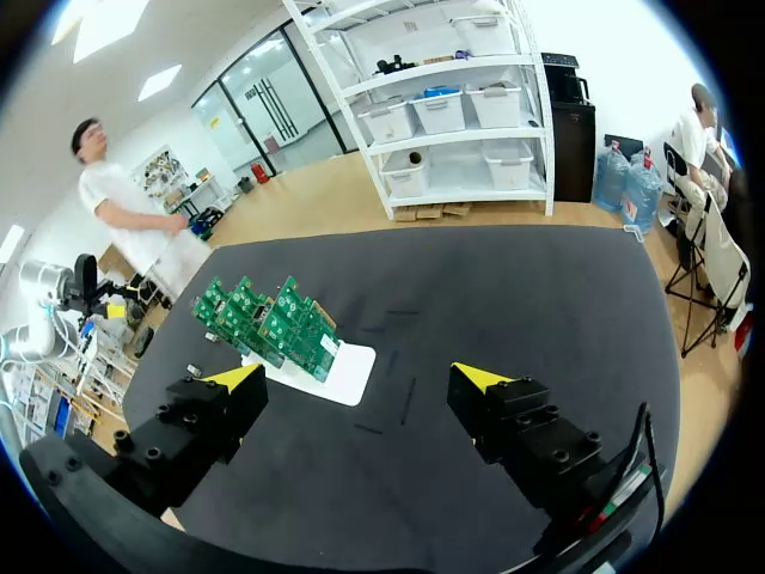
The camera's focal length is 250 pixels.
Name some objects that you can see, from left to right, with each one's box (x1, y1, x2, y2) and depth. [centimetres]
1. green circuit board: [194, 276, 339, 381], 23.6 cm
2. white storage bin: [357, 98, 416, 144], 122.3 cm
3. white metal shelf: [368, 112, 546, 155], 109.3 cm
4. white storage bin: [380, 149, 429, 199], 151.4 cm
5. white metal shelf: [388, 159, 546, 207], 154.9 cm
6. white storage bin: [411, 90, 465, 135], 109.7 cm
7. white storage bin: [466, 81, 520, 128], 93.1 cm
8. white storage bin: [483, 140, 533, 190], 117.9 cm

